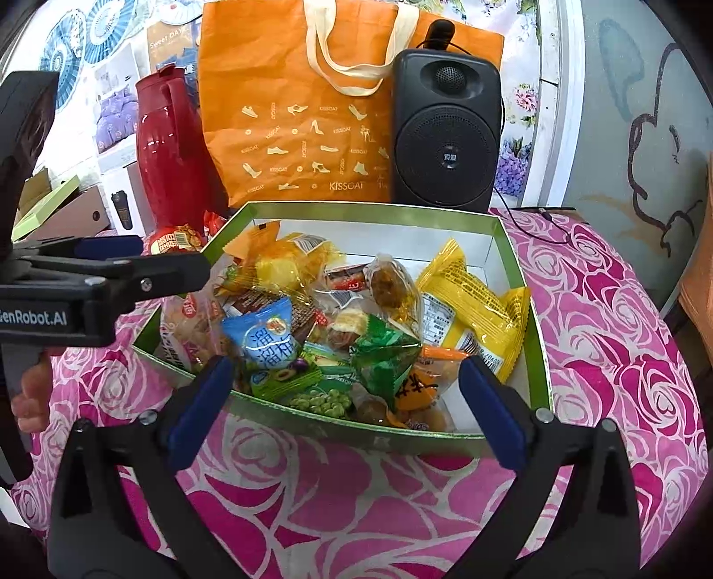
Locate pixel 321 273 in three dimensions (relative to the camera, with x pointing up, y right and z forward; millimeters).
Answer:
(6, -19, 229)

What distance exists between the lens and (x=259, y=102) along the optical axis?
0.29 m

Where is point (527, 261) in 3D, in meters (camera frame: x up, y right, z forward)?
(0.023, 0.229, 0.287)

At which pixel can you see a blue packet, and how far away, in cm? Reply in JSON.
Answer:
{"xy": [268, 334], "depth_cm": 16.3}

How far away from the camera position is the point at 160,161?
322mm

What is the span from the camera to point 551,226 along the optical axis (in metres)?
0.35

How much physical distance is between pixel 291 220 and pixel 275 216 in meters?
0.02

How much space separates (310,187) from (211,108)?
7.28 inches

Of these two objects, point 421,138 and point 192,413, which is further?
point 421,138

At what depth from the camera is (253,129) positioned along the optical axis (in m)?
0.32

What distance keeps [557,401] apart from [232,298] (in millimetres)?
306

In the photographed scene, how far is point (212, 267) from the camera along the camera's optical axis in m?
0.25

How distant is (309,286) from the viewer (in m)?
0.21

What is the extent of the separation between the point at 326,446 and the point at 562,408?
0.637 feet

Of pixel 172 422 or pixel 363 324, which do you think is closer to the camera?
pixel 172 422

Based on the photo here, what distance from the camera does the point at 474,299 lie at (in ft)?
0.54

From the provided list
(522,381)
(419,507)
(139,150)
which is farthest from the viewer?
(139,150)

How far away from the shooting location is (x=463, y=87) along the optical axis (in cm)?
21.2

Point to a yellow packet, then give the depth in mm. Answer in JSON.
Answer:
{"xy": [473, 303], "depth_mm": 164}
